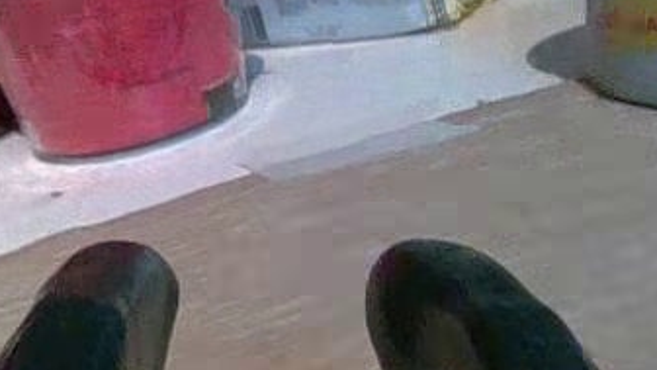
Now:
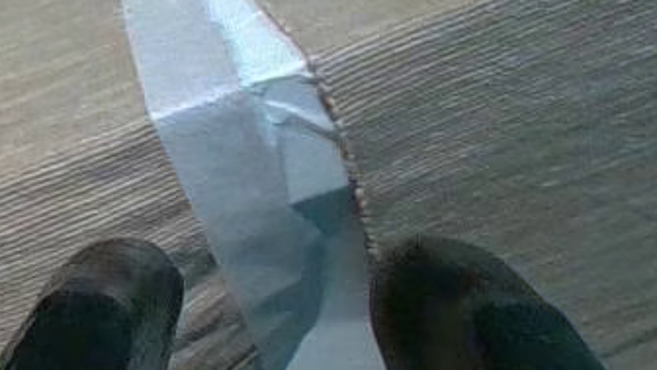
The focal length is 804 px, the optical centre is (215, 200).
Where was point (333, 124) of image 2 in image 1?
out of view
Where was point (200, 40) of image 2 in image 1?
out of view
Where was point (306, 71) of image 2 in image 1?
out of view
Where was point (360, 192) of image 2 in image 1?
out of view
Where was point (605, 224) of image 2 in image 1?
out of view
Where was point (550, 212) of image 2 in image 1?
out of view
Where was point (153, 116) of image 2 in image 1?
out of view
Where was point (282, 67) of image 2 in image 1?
out of view
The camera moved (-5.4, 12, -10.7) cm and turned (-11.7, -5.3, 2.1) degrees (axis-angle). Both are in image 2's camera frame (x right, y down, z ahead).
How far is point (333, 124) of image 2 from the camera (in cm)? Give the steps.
In image 1: out of view, so can't triangulate
Depth ~ 18.2 cm
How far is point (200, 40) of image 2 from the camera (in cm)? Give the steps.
In image 1: out of view, so can't triangulate
Depth ~ 20.6 cm
